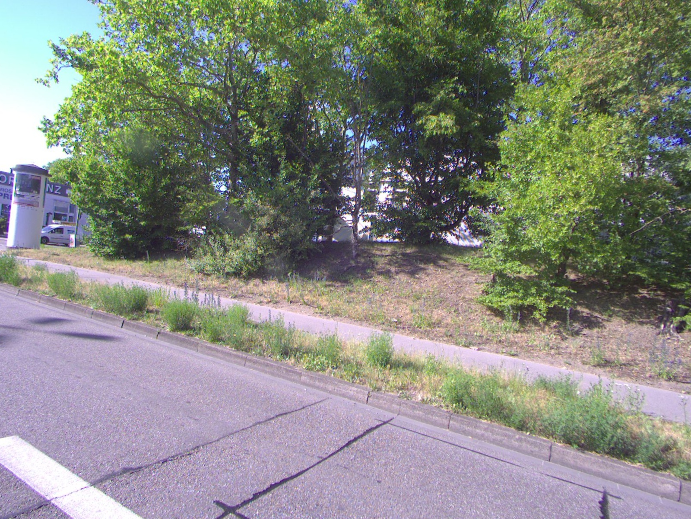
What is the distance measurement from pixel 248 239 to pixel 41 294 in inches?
226

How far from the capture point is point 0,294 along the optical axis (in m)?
9.60

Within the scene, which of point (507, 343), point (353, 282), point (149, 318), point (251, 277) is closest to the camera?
point (149, 318)

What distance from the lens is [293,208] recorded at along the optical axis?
48.1 feet

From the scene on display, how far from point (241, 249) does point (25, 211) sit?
1428 centimetres

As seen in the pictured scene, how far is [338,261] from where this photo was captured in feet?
46.8

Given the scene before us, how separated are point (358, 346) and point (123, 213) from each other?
14.2 m

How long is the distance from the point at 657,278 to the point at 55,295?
1280cm

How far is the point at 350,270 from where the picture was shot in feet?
44.8

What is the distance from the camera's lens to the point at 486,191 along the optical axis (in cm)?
1194

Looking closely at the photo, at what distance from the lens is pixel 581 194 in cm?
957

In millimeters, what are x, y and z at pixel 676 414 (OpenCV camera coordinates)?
(4346, 1971, 5767)

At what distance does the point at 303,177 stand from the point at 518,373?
11.6 metres

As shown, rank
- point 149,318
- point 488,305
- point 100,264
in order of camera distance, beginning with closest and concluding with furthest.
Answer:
1. point 149,318
2. point 488,305
3. point 100,264

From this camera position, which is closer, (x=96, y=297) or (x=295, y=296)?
(x=96, y=297)

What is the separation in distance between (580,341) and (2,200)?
57.8m

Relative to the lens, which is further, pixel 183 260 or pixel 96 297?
pixel 183 260

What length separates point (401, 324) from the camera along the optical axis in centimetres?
1004

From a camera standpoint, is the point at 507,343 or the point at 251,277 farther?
the point at 251,277

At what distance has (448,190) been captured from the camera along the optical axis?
1424 centimetres

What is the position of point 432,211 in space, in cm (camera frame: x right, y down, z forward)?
(307, -163, 1540)

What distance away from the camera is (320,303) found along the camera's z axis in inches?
443

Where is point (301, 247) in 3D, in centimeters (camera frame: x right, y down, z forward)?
(-150, -39, 1430)
